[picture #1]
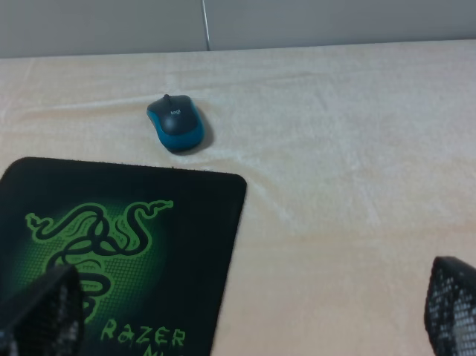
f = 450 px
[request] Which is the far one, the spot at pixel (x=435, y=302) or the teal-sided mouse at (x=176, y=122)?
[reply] The teal-sided mouse at (x=176, y=122)
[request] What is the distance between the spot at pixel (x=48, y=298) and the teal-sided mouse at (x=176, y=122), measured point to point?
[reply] Around 418 millimetres
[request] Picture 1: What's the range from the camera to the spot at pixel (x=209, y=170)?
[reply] Around 502 millimetres
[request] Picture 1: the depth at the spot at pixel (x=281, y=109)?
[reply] Around 568 millimetres
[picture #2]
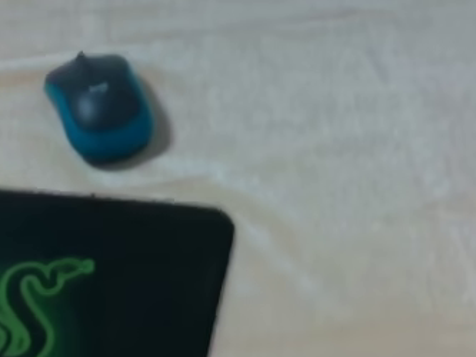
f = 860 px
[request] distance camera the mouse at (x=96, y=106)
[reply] Around 510 millimetres
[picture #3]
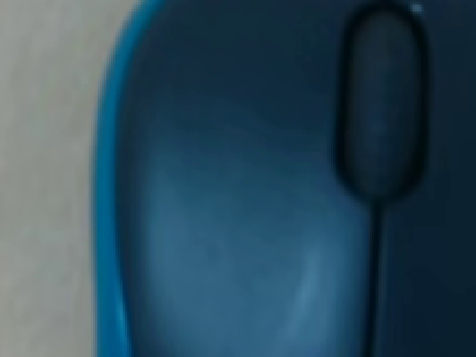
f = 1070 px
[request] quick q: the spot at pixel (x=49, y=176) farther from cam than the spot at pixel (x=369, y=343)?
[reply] Yep
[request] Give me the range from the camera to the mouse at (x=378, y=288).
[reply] Around 106 millimetres
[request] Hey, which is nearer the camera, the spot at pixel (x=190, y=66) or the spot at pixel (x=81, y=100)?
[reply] The spot at pixel (x=190, y=66)
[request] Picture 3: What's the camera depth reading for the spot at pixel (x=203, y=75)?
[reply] Around 114 millimetres
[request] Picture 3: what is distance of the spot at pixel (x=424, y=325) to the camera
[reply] Around 106 millimetres
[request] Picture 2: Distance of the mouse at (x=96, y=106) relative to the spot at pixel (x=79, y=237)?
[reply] Around 81 millimetres
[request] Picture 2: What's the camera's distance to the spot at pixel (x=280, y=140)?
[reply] Around 537 millimetres
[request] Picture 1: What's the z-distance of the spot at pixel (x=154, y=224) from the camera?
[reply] Around 454 millimetres
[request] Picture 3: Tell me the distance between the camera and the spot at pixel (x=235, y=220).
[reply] Around 109 millimetres
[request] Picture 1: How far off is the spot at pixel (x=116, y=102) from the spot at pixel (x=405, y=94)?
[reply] Around 372 millimetres
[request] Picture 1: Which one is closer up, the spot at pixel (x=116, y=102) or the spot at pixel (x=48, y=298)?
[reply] The spot at pixel (x=48, y=298)
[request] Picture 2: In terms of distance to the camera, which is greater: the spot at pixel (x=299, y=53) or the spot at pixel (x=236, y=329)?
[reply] The spot at pixel (x=299, y=53)
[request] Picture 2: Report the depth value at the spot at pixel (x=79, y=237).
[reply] Around 485 millimetres
